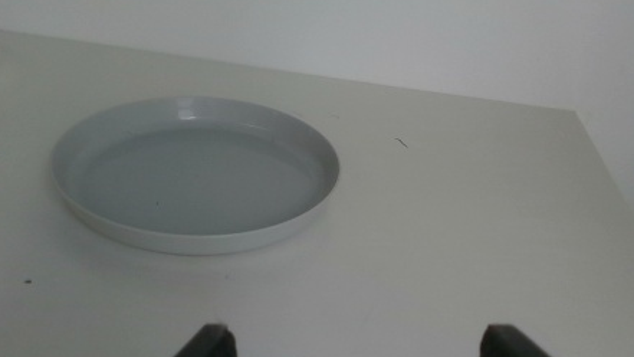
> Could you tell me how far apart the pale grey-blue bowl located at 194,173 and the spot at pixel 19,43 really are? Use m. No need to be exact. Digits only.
0.28
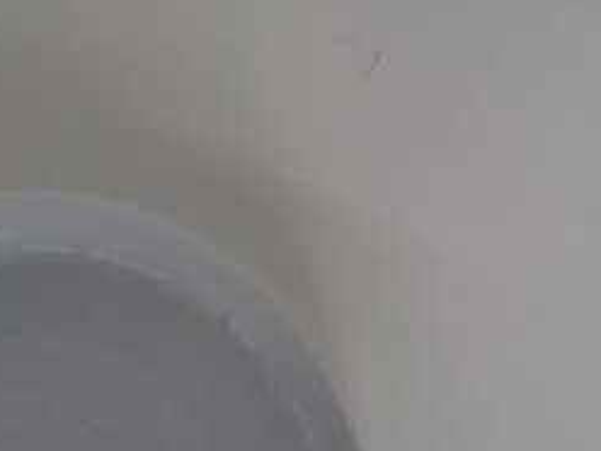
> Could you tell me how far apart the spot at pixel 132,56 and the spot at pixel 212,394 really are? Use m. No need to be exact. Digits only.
0.10
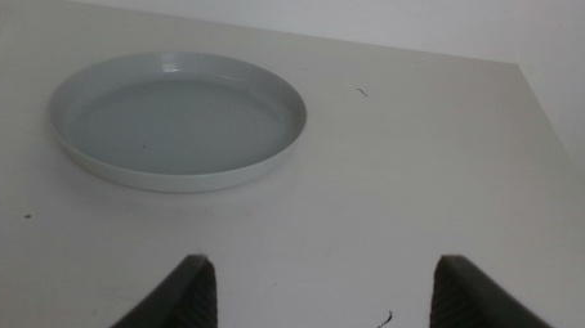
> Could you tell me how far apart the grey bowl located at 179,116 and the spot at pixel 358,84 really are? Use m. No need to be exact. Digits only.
0.18
